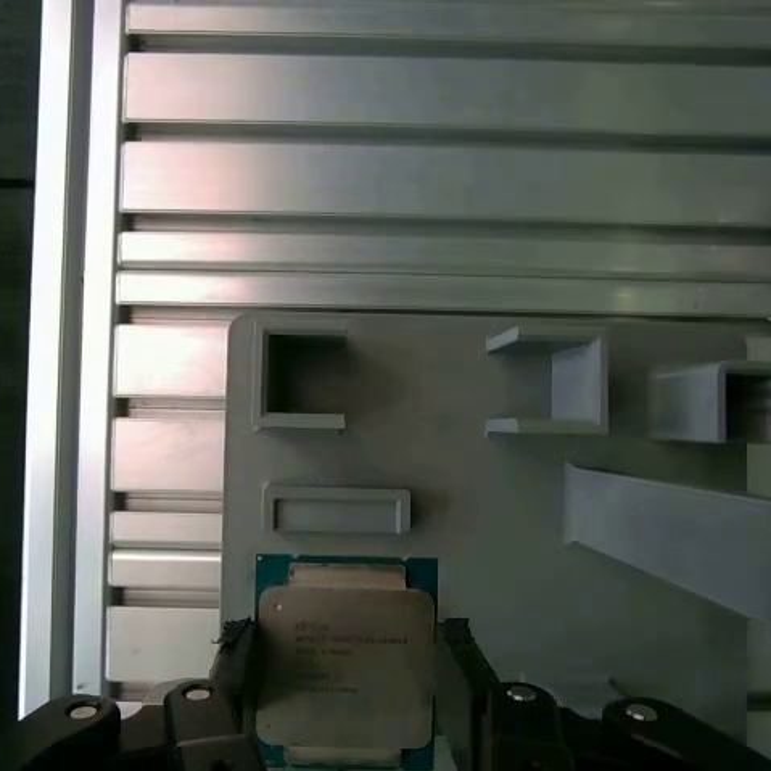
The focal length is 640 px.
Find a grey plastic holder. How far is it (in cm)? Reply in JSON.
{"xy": [736, 401], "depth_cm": 24.3}
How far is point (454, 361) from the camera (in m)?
0.265
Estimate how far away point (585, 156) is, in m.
0.275
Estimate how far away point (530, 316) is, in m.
0.272
